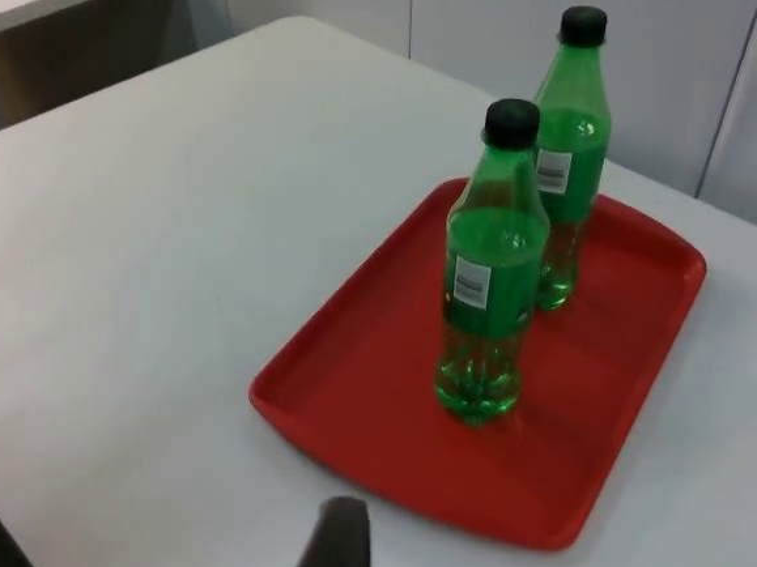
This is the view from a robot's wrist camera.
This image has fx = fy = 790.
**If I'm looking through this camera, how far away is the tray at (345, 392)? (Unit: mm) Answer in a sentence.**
Relative to the camera, the tray at (345, 392) sits at a depth of 608 mm.

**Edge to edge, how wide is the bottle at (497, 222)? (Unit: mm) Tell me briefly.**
The width of the bottle at (497, 222) is 57 mm.

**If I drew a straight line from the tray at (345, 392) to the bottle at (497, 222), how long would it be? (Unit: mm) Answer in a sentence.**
In the real scene, the tray at (345, 392) and the bottle at (497, 222) are separated by 197 mm, point to point.

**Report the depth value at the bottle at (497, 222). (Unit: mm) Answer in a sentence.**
The camera is separated from the bottle at (497, 222) by 471 mm.

